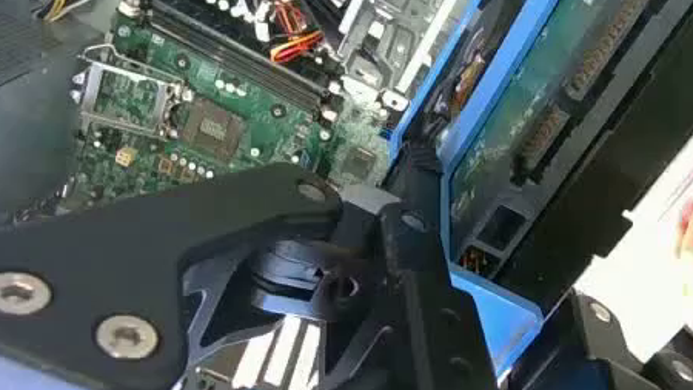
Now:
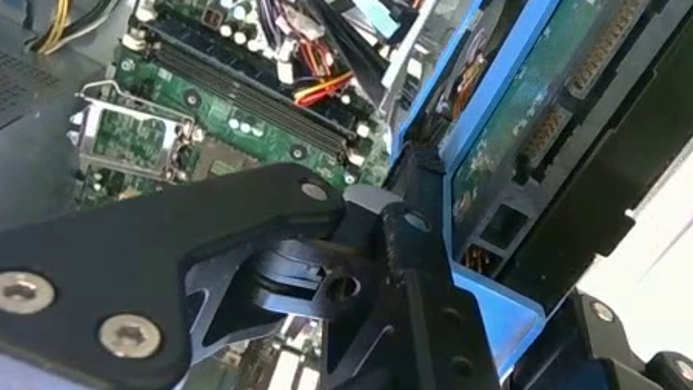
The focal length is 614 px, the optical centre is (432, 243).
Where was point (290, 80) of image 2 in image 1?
[266, 38]
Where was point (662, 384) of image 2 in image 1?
on the gripper
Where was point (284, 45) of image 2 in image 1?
[260, 7]
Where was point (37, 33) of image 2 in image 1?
[43, 2]
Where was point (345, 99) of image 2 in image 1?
[318, 60]
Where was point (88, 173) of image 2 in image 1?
[89, 132]
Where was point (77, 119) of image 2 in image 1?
[79, 79]
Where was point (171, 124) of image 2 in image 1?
[164, 85]
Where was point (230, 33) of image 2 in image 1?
[214, 0]
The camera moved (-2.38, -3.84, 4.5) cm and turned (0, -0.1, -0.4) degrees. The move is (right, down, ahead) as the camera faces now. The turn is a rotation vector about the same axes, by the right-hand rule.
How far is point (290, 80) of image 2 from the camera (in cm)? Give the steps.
Same point in image 1: (266, 38)
Lens distortion: small
With the camera's turn undone = (266, 38) rotated by (0, 0.1, 0.4) degrees = (269, 37)
Shift in y = 37 - 80 = -43 px
Pixels from centre = 37 - 243 = -206 px
Depth = (focal length * move down - pixels from centre * move ahead) / shift = (614 * (-3.84) - (-206) * 4.5) / (-43) = (-2357.76 - (-927)) / (-43) = -1430.76 / (-43) = 33.3 cm
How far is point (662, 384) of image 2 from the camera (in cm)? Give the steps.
Same point in image 1: it moves with the camera, so can't triangulate
Estimated depth ~ 11.3 cm
